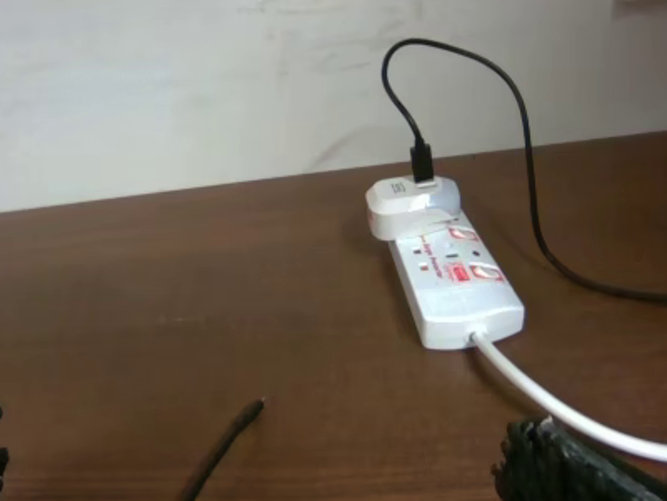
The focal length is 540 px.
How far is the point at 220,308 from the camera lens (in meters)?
0.42

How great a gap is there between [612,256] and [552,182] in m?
0.13

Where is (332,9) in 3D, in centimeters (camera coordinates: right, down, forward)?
(-0.2, -24.1, 54.0)

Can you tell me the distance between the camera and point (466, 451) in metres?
0.30

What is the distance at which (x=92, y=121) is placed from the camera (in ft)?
1.86

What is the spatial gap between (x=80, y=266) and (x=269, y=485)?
310mm

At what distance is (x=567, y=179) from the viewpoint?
0.56 m

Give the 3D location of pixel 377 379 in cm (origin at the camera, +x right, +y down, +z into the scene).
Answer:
(2.6, 8.0, 34.5)

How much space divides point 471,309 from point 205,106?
36.6 cm

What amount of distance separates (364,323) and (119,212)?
1.088 ft

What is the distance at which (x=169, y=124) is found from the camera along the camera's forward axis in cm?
57.9

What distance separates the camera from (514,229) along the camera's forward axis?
487 mm

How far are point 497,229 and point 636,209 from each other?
0.12 m

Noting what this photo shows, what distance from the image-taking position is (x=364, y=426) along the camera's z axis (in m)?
0.32

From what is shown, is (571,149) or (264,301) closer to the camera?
(264,301)

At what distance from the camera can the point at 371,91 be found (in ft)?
1.92

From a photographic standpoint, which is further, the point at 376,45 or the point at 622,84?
the point at 622,84

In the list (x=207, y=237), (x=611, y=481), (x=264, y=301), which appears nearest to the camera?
(x=611, y=481)

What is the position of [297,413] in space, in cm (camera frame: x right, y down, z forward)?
(-2.2, 9.7, 32.5)

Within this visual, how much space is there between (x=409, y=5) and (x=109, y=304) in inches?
15.94

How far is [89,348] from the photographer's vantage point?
38.7 centimetres

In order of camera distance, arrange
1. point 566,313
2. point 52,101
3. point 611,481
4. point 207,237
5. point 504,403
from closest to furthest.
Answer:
point 611,481 < point 504,403 < point 566,313 < point 207,237 < point 52,101

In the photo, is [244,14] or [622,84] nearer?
[244,14]
